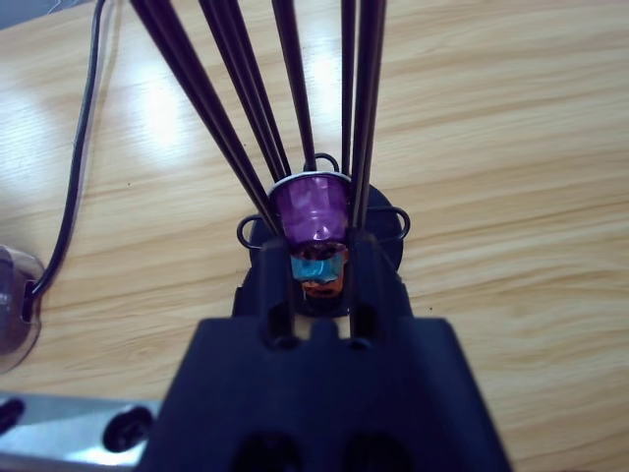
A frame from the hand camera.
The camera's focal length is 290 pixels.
> What distance separates the surface at (139, 149) from the camera in cm? Leave out the unit.
25.6
> Please tell me the depth of the surface at (98, 170) as seen from the camera. (Unit: cm) Leave out the unit.
25.2
> is the surface at (614, 306) behind the purple capsule at (312, 208) depth-wise
Yes
> Given the surface at (1, 275) and the surface at (332, 236), return the one farther from the camera.
surface at (1, 275)
